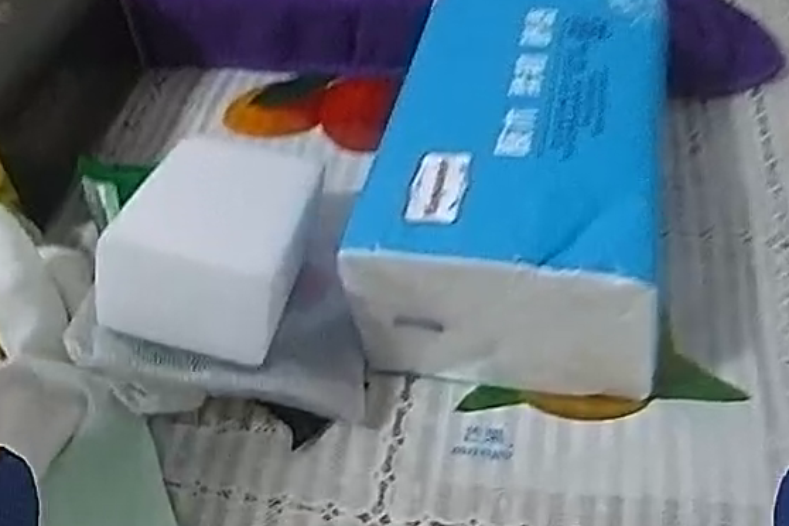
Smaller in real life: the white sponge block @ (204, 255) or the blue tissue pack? The white sponge block.
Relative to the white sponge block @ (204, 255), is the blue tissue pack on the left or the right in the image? Right.
